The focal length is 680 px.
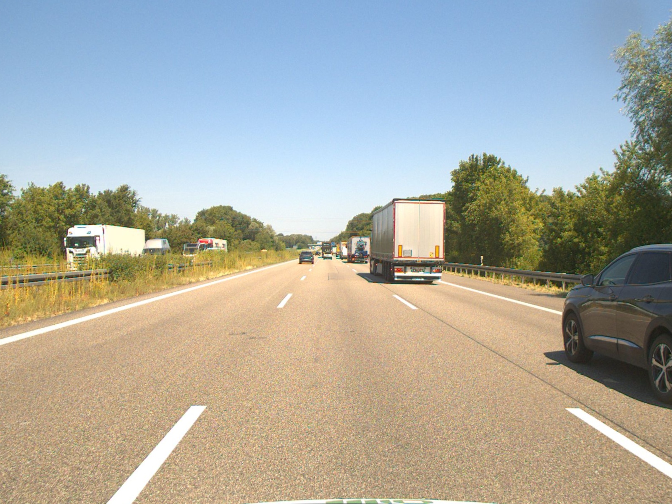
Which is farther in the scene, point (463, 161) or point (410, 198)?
point (463, 161)

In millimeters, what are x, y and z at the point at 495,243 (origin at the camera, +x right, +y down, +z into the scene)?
(12079, -605, 51173)

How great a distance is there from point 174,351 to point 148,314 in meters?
5.88

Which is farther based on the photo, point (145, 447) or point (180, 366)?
point (180, 366)

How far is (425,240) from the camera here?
105ft

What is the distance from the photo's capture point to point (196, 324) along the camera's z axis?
14037 millimetres

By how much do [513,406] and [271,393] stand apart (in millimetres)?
2539

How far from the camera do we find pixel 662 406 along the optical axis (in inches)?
271

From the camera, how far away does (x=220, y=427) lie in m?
5.87

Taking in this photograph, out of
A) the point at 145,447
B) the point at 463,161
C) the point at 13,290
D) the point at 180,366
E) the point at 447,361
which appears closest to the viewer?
the point at 145,447

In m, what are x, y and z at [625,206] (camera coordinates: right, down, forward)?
(12.41, -1.88, 28.91)

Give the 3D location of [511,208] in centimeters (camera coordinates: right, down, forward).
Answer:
(1261, -299, 4848)

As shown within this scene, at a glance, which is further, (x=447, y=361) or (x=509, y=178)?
(x=509, y=178)

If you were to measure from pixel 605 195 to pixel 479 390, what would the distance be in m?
29.1

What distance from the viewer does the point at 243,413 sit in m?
6.36

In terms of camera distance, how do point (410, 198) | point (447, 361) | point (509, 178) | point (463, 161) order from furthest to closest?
point (463, 161) → point (509, 178) → point (410, 198) → point (447, 361)

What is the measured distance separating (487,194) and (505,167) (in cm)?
769

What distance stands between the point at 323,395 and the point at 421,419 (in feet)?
4.49

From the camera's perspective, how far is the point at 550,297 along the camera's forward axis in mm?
24303

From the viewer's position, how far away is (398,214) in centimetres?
3183

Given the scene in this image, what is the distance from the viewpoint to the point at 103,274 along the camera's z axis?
21.1 m

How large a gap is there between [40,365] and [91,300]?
414 inches

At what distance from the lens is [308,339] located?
39.4 feet
